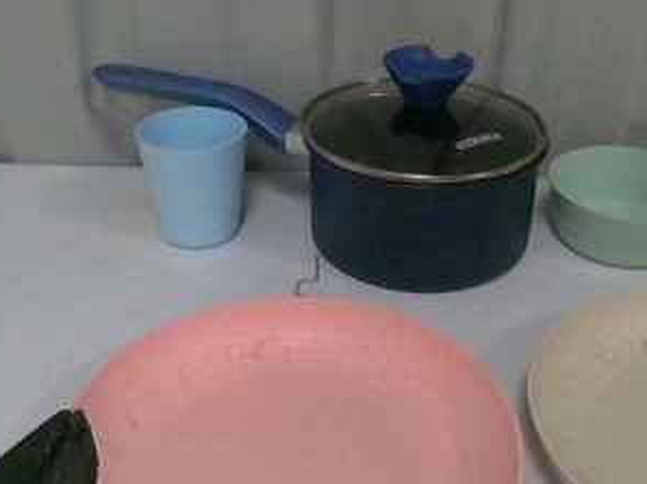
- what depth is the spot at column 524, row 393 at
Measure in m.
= 0.500
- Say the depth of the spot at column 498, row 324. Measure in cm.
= 55.5
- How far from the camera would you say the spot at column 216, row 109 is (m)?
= 0.635
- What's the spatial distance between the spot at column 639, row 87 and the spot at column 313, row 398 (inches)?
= 14.6
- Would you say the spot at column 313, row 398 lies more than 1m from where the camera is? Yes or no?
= No
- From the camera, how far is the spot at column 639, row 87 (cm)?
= 66.7
